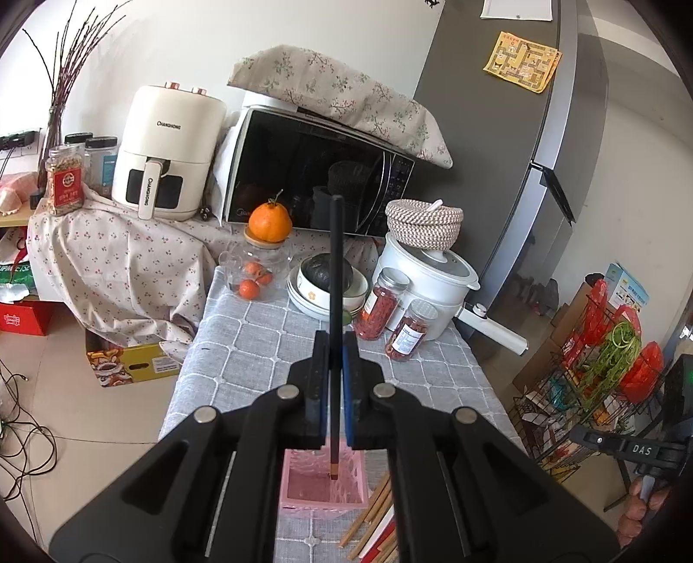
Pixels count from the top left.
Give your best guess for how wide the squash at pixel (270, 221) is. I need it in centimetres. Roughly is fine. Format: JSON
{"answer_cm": 8}

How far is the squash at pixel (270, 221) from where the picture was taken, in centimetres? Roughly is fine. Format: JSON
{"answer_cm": 45}

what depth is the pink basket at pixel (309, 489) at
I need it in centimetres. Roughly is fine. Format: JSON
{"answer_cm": 23}

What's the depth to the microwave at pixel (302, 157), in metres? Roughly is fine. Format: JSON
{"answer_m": 0.51}

